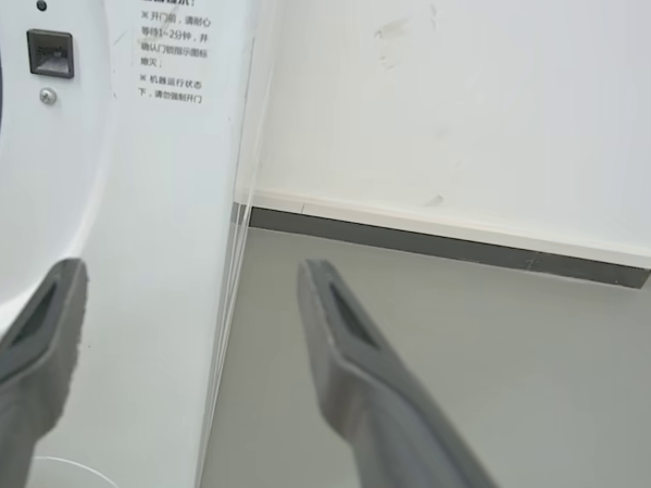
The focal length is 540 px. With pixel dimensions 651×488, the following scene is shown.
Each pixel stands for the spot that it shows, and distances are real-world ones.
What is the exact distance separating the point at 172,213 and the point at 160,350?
0.362 ft

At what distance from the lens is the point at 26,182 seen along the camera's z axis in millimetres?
283

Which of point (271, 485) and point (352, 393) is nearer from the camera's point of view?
point (352, 393)

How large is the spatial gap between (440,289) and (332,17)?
0.470 m

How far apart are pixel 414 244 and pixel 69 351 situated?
955mm

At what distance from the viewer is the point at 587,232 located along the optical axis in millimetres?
1003

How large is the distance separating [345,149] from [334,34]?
0.187 meters

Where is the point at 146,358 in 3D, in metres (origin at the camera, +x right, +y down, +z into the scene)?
(-0.118, 0.077, 0.340)

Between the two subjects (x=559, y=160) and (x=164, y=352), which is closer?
(x=164, y=352)

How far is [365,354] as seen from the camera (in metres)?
0.090

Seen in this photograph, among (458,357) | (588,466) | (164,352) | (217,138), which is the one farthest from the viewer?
(458,357)

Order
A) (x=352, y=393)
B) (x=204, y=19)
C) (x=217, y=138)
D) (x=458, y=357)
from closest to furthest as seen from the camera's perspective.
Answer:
(x=352, y=393), (x=204, y=19), (x=217, y=138), (x=458, y=357)

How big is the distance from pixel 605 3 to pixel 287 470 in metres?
0.725

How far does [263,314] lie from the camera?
825 mm

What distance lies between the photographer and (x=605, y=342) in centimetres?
93.9

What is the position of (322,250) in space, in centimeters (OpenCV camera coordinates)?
(-0.8, 1.1, 98.2)

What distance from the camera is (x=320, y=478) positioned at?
63.0cm

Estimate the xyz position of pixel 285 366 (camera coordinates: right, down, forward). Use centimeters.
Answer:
(-5.6, 17.0, 75.2)

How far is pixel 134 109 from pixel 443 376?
0.665m

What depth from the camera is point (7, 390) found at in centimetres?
6.9

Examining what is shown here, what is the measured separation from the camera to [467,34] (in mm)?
820

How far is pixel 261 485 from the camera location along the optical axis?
1.978ft

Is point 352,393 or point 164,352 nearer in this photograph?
point 352,393
